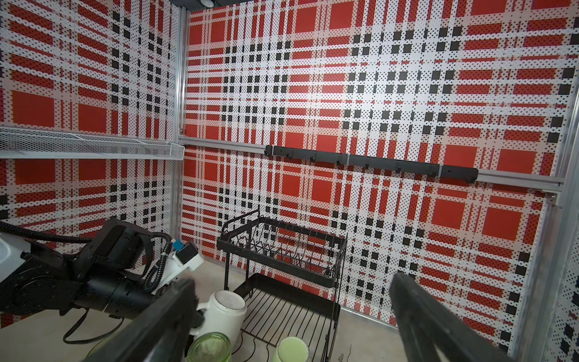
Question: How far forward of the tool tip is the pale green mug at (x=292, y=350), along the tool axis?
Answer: ~5.0 inches

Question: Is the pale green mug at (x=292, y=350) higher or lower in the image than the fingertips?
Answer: lower

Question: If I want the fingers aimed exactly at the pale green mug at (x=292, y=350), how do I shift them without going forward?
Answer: 0.0 inches to the right; 12.7 inches down

